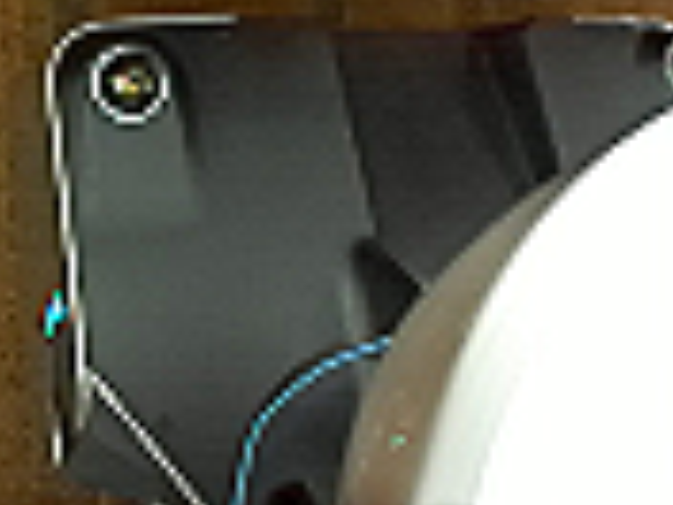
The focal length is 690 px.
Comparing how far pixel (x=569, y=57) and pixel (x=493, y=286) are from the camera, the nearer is pixel (x=493, y=286).
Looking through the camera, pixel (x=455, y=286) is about 14.9 cm away.
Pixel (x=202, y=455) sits 47.0 cm from the camera.
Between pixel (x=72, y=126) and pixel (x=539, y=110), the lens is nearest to pixel (x=72, y=126).
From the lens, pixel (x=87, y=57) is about 46.9 cm away.
